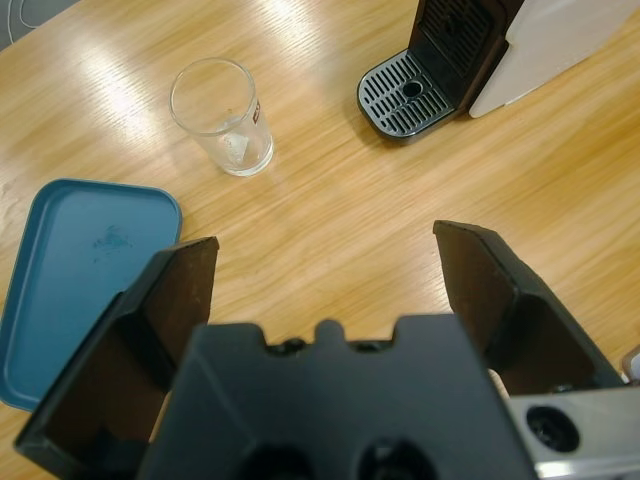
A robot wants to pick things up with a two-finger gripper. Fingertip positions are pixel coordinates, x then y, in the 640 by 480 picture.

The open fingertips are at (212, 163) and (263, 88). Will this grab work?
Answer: Yes

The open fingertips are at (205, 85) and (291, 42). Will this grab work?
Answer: No

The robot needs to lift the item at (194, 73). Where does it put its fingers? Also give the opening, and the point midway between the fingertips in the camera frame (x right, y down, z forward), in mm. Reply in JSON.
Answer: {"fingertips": [[176, 135], [262, 85]], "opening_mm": 90, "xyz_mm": [-97, -136, 270]}

